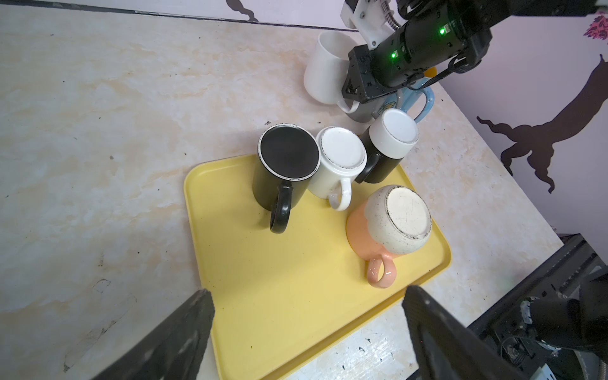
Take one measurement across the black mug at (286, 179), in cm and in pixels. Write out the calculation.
Physical size: about 6.7 cm
Edge pixels: (256, 163), (305, 189)
Apparent size = sqrt((305 - 256)^2 + (189 - 163)^2) = 55 px
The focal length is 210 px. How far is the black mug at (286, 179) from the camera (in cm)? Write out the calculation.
Distance from the camera = focal length * physical size / apparent size = 210 * 6.7 / 55 = 25.6 cm
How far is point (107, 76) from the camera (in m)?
0.347
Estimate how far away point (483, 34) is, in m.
0.201
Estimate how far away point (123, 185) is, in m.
0.283
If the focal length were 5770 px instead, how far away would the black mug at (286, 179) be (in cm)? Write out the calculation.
Distance from the camera = focal length * physical size / apparent size = 5770 * 6.7 / 55 = 702.9 cm
